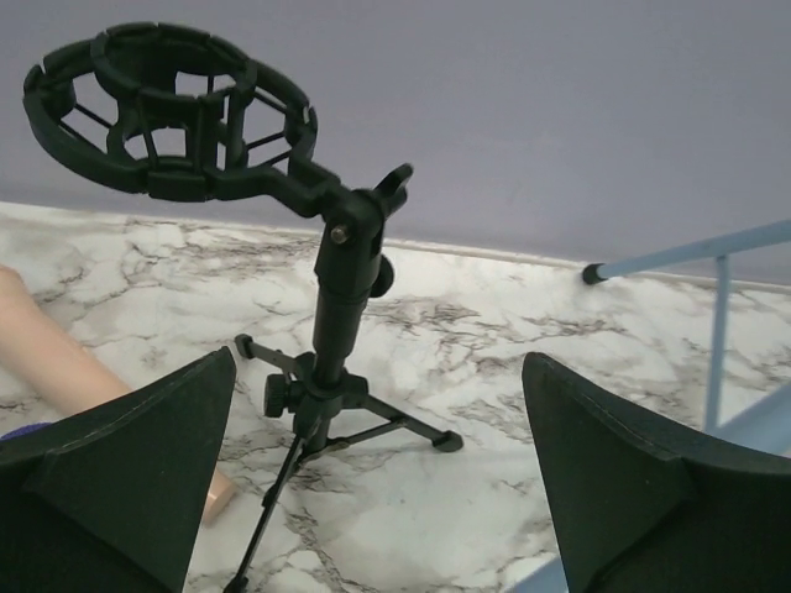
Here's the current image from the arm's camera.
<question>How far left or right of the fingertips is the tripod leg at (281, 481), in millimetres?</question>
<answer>54 to the left</answer>
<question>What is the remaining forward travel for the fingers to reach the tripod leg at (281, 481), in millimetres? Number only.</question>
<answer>7</answer>
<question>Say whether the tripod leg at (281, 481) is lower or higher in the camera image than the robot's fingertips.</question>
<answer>lower</answer>
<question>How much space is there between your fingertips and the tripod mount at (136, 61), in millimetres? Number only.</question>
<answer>137</answer>
